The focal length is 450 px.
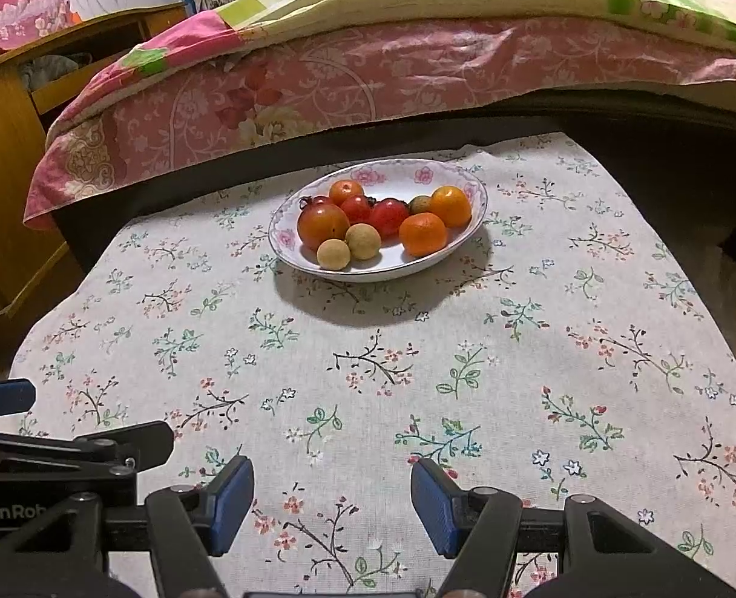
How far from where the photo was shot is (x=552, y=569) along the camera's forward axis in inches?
6.43

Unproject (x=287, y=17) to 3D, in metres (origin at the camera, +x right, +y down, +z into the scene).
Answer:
(-0.078, -0.305, 0.410)

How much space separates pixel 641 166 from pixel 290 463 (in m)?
0.527

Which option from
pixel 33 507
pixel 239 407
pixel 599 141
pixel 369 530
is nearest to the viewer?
pixel 33 507

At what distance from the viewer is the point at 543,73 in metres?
0.423

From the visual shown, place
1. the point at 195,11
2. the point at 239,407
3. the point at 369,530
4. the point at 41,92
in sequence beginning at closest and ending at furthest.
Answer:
the point at 369,530 < the point at 239,407 < the point at 41,92 < the point at 195,11

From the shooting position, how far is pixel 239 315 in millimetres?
343

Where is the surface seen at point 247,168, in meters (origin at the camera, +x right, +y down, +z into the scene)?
(-0.139, -0.157, 0.507)

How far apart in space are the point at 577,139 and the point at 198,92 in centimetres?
43.6

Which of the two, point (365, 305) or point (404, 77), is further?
point (404, 77)

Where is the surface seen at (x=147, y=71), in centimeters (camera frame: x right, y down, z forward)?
(-24.5, -27.6, 43.3)

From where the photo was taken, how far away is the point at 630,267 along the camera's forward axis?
30.1 centimetres

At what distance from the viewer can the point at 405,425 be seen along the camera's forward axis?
241 millimetres

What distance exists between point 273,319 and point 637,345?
0.254m

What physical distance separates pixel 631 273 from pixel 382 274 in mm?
187

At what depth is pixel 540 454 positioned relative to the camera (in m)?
0.211

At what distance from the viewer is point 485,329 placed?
0.282 metres

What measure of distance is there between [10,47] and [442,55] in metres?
1.402

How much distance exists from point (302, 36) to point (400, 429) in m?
0.428

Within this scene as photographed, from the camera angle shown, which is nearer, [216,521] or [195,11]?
[216,521]

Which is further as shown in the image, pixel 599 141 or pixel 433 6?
pixel 599 141

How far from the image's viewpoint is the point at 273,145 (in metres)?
0.489

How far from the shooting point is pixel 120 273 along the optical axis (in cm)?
43.2
